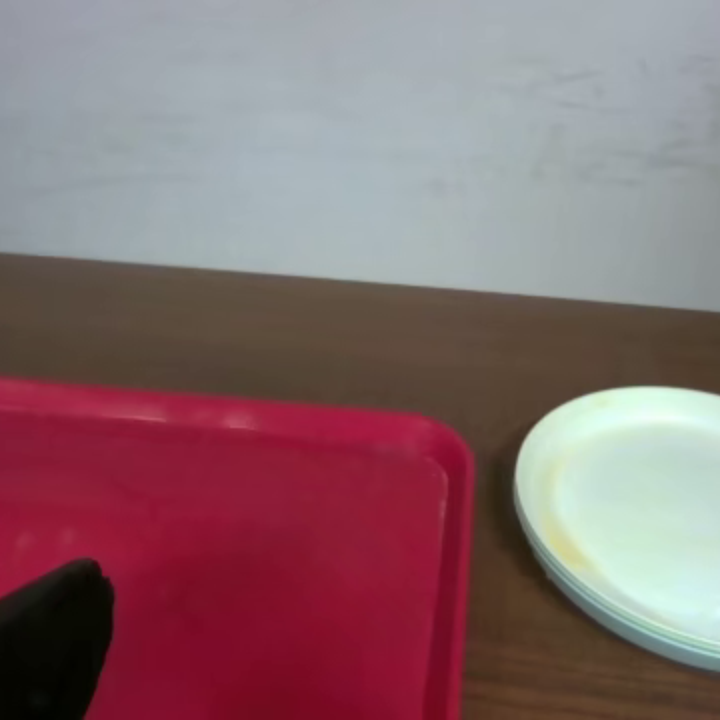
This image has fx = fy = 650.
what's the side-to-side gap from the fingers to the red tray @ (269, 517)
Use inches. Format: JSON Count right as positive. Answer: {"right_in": -3.2}
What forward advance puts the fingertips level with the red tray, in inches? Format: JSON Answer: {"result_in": 8.2}
